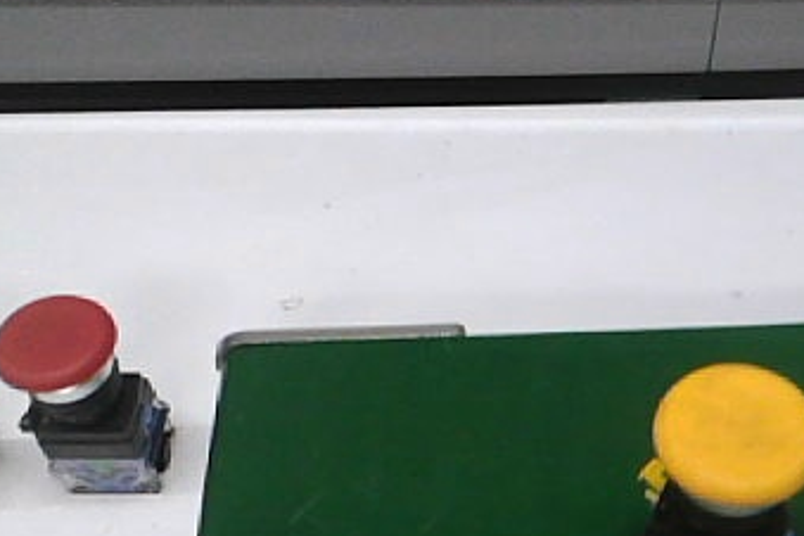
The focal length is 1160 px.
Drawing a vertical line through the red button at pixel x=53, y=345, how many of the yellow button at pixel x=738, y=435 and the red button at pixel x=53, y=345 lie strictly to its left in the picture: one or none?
none

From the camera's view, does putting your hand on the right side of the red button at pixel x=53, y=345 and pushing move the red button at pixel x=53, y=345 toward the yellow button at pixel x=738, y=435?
no

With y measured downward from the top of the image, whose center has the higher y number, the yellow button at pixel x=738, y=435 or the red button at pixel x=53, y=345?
the yellow button

